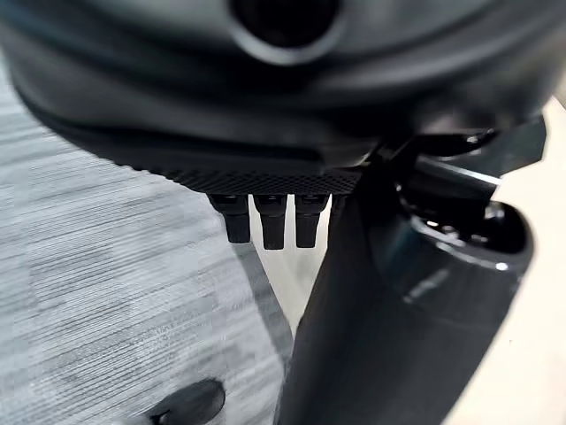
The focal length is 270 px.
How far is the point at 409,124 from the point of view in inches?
2.03

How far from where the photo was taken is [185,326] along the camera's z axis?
1.894ft

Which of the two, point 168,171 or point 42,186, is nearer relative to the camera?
point 168,171

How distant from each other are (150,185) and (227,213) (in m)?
0.619

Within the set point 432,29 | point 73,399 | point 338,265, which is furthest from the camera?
point 73,399

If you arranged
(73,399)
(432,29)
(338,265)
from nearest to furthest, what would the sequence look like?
(432,29) < (338,265) < (73,399)

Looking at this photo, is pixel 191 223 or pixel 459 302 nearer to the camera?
pixel 459 302

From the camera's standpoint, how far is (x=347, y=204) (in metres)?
0.067

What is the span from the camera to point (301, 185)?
0.091 metres

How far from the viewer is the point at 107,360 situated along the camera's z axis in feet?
1.734

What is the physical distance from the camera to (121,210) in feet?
2.071

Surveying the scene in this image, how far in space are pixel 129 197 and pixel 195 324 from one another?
0.341 metres

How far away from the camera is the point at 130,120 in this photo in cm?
5.3

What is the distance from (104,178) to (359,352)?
0.762 meters

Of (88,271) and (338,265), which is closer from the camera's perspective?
(338,265)

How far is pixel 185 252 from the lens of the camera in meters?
0.637

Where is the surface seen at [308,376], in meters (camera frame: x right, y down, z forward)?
(0.003, 0.041, 0.072)

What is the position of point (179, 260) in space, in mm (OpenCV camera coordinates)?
(-272, 89, 628)

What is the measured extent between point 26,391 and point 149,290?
26.5 cm

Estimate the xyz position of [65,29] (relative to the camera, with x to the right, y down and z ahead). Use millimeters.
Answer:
(-38, -32, 43)

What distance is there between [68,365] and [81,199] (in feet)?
1.142

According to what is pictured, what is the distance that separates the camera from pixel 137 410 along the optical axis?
1.656 ft

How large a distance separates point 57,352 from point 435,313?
2.333ft
